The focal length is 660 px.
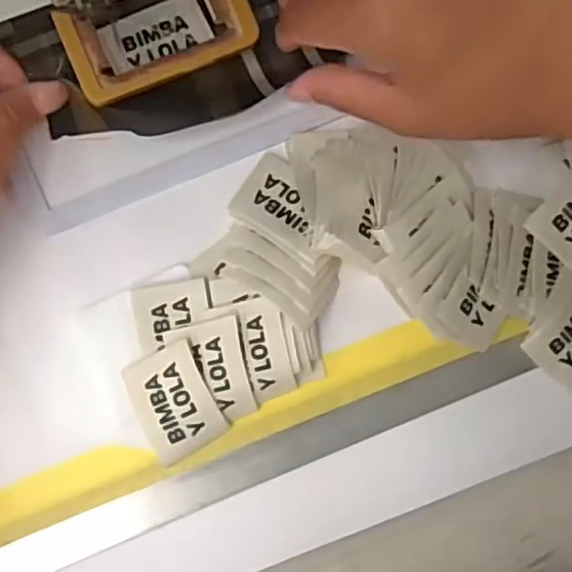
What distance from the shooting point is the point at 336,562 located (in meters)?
0.29

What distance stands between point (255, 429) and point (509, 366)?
0.12 m

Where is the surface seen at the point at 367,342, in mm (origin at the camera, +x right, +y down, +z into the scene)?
(37, 26, 297)

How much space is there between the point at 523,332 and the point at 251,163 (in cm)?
14.6

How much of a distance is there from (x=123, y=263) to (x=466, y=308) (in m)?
0.15

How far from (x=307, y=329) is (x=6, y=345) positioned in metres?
0.14

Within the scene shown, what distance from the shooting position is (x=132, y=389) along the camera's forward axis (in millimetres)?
284

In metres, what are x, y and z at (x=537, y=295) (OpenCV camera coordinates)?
(0.111, 0.005, 0.292)

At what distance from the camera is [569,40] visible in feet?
0.76

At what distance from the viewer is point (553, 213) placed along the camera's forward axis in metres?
0.30

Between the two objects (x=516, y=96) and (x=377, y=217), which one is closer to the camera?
(x=516, y=96)

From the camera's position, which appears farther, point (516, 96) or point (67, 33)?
point (67, 33)

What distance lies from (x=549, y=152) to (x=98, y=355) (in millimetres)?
227

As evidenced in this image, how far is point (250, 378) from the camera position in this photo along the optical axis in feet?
0.93

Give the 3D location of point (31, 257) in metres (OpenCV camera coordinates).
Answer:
(-0.116, -0.012, 0.298)

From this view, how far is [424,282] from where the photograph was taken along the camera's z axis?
0.29 m

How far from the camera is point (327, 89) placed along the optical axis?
29.2cm

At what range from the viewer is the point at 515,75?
24.1 cm

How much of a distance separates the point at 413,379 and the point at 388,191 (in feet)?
0.28

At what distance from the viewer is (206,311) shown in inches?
11.41
